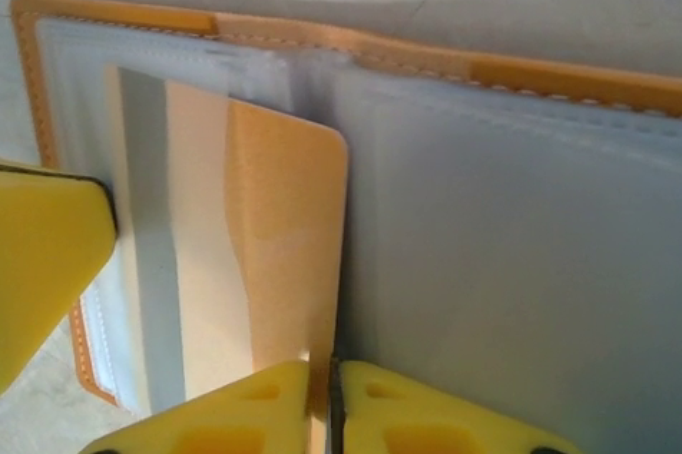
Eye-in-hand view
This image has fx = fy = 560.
Q1. In the gripper frame, what's the up/down move from the current aim to the card holder at <550, 262>?
A1. up: 3.5 cm

Q2. In the gripper frame, what's the up/down move from the current aim to the orange-yellow card at <250, 248>?
A2. up: 2.2 cm

Q3. How far forward, along the gripper's axis, is the orange-yellow card at <250, 248> from the tips of the jaws?
A3. 0.9 cm

Q4. how far left-right is the card holder at <550, 262> relative to the hand
A4. right: 2.6 cm

Q5. Tell me the sideways offset of the orange-yellow card at <250, 248> relative to the end effector.
A5. left: 1.2 cm

